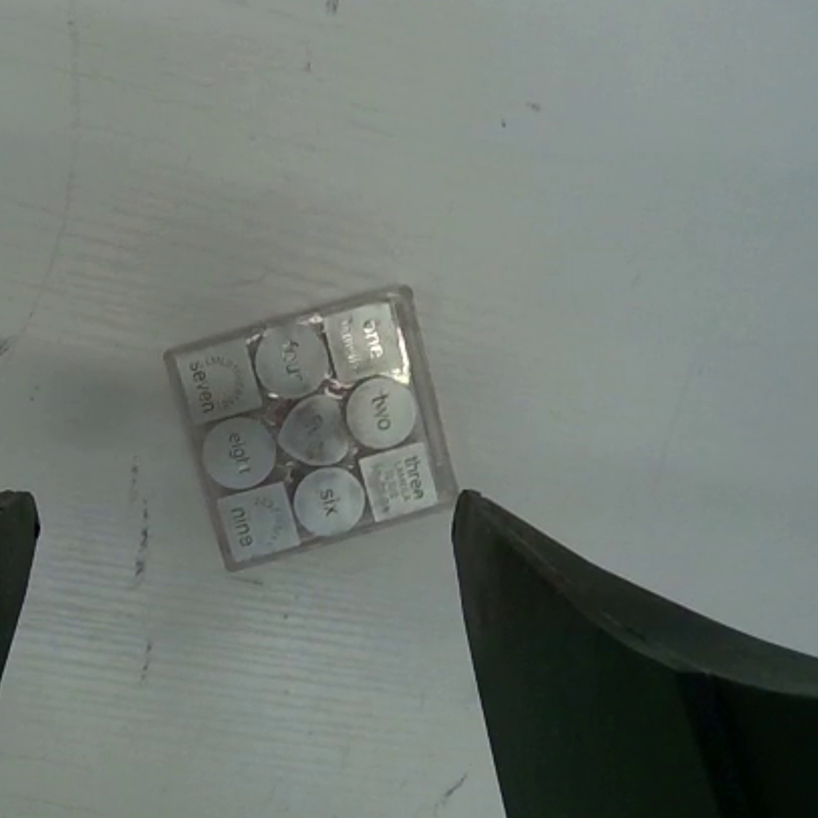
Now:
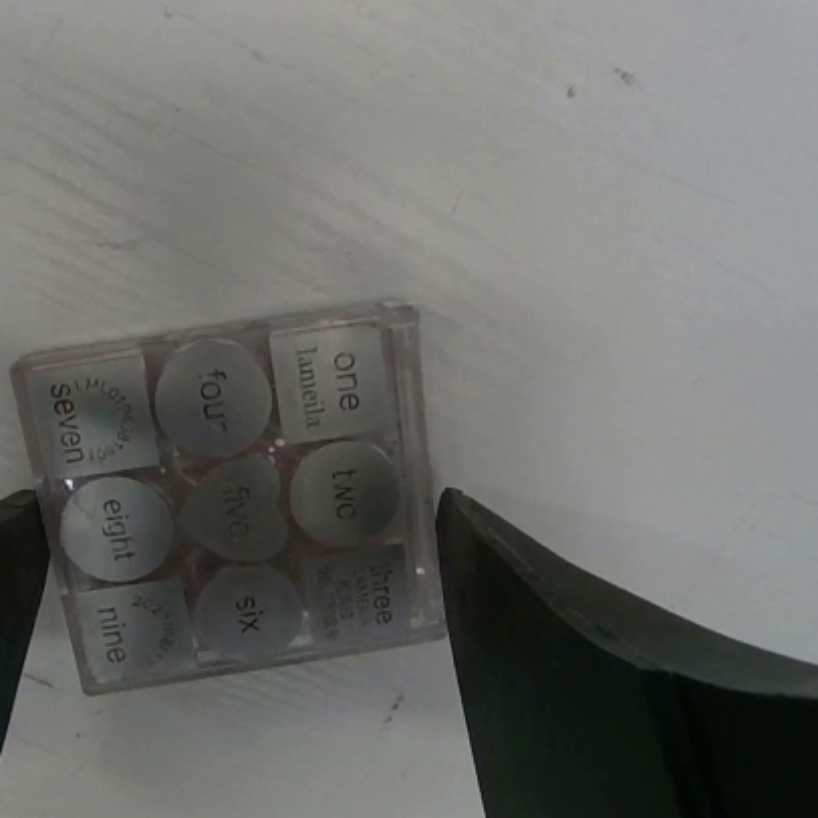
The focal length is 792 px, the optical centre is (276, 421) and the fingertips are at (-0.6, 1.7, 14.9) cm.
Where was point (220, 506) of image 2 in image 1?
[303, 429]
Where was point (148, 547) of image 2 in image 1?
[259, 462]
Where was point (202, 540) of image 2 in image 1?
[294, 454]
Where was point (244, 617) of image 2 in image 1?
[327, 504]
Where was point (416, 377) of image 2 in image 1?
[417, 334]
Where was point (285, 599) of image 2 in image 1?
[352, 488]
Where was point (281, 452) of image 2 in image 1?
[337, 389]
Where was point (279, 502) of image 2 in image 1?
[340, 422]
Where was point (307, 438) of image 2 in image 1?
[352, 378]
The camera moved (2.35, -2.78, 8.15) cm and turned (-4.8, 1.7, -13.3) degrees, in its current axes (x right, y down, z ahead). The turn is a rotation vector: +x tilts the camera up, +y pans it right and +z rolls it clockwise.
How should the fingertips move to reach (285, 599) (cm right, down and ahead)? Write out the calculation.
Match in image 1: (352, 488)
Lens distortion: small
Without the rotation = (352, 488) rotated by (4.8, -1.7, 13.3) degrees = (319, 435)
Disparity in y = 435 − 599 = -164 px
Pixels from centre = 435 − 421 = 14 px
Depth = (focal length × move down − pixels from centre × move ahead) / disparity = (792 × (-2.78) − 14 × 8.15) / (-164) = (-2201.76 − 114.1) / (-164) = -2315.86 / (-164) = 14.1 cm
Right of the camera = (x − centre x) × depth / focal length = (285 − 276) × 14.1 / 792 = 0.2 cm
Down from the camera = (y − centre y) × depth / focal length = (599 − 421) × 14.1 / 792 = 3.2 cm
From the fingertips = (right, down, depth) − fingertips = (0.2, 3.2, 14.1) − (-0.6, 1.7, 14.9) = (0.8, 1.5, -0.8) cm
Between the fingers? yes
